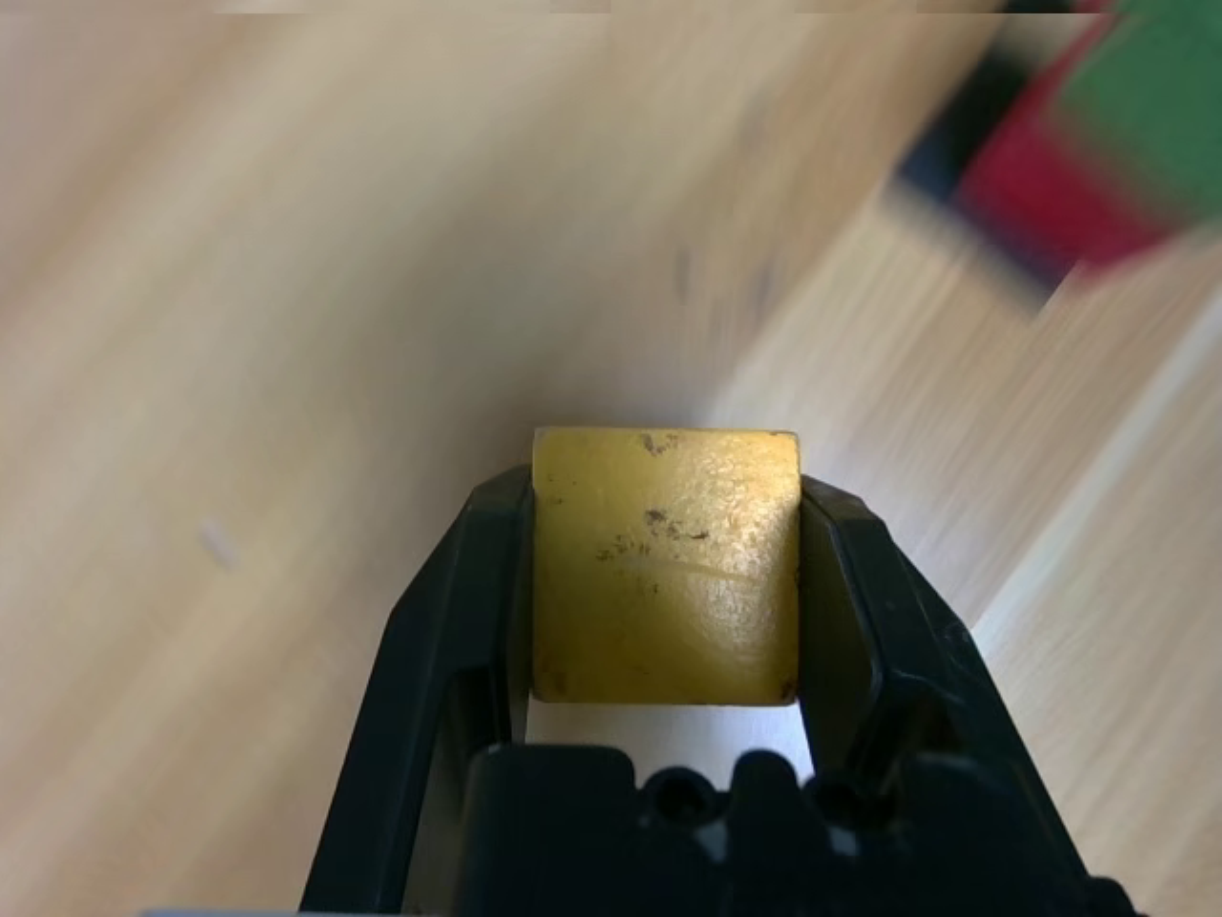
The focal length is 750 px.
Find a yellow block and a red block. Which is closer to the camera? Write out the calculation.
Yellow block: pixel (663, 568), depth ~ 10.6 cm
Red block: pixel (1043, 184), depth ~ 14.9 cm
Depths: 10.6 < 14.9
Answer: yellow block
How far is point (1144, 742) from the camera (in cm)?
15.7
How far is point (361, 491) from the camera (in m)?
0.162
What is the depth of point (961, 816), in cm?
6.2
